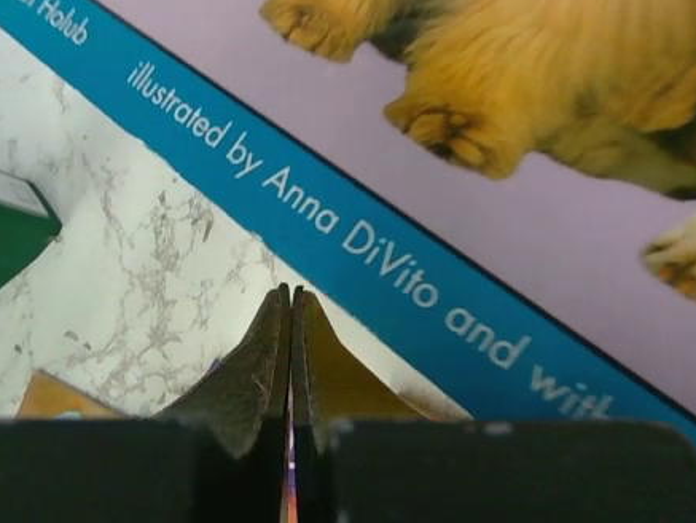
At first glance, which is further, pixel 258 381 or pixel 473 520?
pixel 258 381

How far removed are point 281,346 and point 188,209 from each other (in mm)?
462

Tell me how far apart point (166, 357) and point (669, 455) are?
1.737 feet

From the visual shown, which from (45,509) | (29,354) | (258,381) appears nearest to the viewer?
(45,509)

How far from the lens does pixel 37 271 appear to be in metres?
0.58

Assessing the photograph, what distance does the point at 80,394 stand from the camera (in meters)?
0.54

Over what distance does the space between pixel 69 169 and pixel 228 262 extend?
204 millimetres

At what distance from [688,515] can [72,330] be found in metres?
0.59

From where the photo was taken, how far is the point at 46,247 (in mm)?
582

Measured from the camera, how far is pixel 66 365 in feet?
1.82

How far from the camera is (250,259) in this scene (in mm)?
524

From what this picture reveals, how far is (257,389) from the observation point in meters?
0.09

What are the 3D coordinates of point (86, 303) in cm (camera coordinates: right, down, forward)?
(-24.1, 3.9, 56.0)

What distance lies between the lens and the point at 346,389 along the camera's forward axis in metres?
0.09

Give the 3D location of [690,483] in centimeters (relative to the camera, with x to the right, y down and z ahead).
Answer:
(1.8, 1.1, 3.4)

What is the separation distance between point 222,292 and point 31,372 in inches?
8.12

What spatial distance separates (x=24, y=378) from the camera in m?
0.56

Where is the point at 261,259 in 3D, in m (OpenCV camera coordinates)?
(-0.073, -0.002, 0.521)

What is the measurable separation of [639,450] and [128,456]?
0.03m

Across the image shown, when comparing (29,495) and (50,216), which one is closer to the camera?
(29,495)

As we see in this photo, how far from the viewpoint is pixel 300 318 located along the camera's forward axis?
12.5 centimetres

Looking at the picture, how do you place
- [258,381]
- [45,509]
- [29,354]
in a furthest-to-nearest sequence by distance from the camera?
[29,354], [258,381], [45,509]
